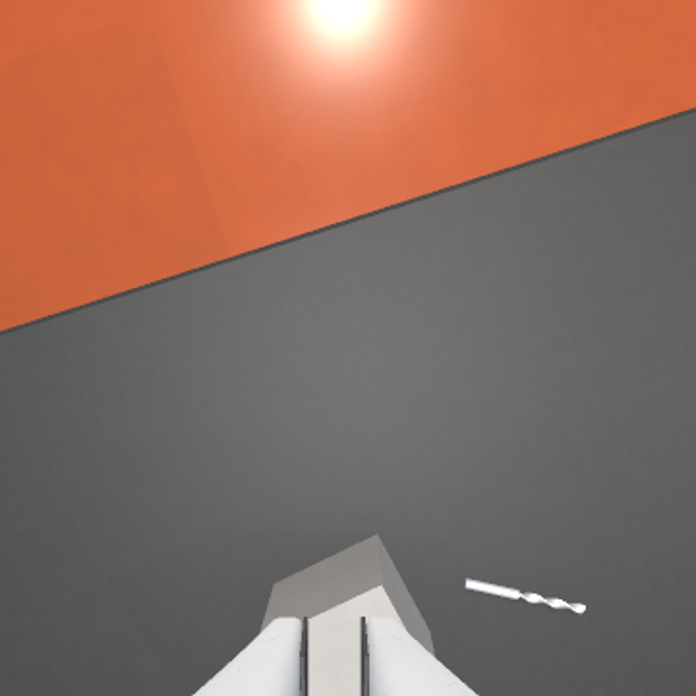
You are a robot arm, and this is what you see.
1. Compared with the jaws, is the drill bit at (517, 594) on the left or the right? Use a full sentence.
With the gripper as reference, the drill bit at (517, 594) sits to the right.
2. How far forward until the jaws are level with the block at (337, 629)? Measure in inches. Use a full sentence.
Depth-wise, along the approach, the block at (337, 629) lies in front of the fingers by 3.9 in.
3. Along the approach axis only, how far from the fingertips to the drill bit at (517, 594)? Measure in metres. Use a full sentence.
Only counting the approach direction, the drill bit at (517, 594) is forward of the fingertip plane by 0.144 m.
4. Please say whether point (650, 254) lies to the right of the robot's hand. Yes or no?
yes
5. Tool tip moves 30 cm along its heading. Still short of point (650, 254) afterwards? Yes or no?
no
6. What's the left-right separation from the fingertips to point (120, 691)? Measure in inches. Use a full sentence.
Relative to the jaws, the side-to-side position of point (120, 691) is 3.9 in to the left.
